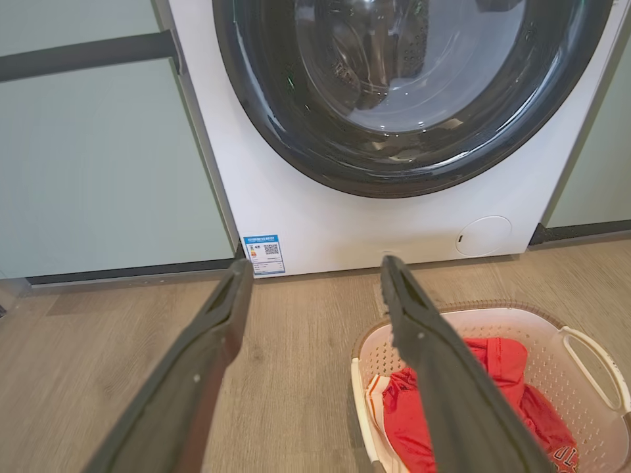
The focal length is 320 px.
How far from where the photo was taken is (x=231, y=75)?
41.0 cm

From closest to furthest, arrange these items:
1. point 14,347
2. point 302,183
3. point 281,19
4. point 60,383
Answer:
point 281,19
point 302,183
point 60,383
point 14,347

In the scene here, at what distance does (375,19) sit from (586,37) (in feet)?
0.882

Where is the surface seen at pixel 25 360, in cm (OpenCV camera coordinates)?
(-58.3, 25.0, 64.6)

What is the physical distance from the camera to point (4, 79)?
1.393 ft

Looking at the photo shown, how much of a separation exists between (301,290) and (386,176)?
0.323 meters

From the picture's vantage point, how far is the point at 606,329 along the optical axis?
56.4cm

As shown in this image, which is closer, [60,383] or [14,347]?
[60,383]

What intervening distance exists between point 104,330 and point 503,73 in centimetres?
85.9

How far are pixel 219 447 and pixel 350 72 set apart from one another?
586 mm

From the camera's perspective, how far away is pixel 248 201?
0.568m

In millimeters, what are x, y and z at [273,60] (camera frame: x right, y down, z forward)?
(-55, -230, 412)

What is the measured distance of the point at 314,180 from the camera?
54.2cm

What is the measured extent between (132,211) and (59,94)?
211 millimetres

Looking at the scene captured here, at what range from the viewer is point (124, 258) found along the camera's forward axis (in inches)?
26.20

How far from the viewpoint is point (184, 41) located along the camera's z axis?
40.1cm

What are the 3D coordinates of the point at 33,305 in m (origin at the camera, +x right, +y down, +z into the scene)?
(-0.666, 0.162, 0.761)

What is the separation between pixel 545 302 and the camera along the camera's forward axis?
0.620 metres

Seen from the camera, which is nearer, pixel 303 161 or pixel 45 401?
pixel 303 161

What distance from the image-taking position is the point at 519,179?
55.5cm

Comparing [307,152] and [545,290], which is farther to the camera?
[545,290]

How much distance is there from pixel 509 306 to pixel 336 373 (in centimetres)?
29.4

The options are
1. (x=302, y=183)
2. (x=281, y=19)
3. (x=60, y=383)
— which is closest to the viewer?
(x=281, y=19)
